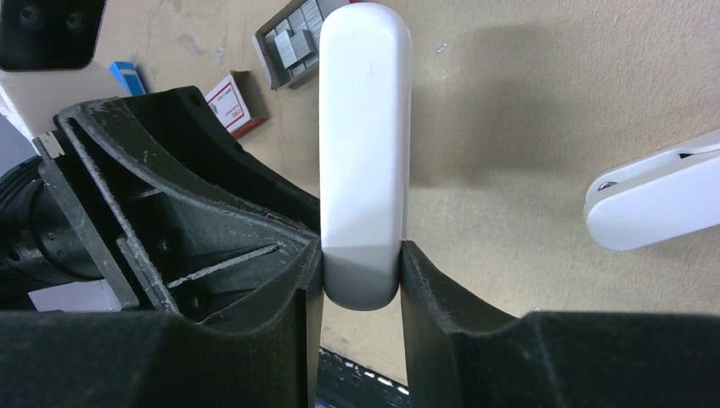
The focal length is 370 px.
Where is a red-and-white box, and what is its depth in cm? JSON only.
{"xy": [233, 99], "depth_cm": 27.2}
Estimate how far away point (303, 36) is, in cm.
22.5
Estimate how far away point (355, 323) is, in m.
0.295
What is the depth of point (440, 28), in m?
0.189
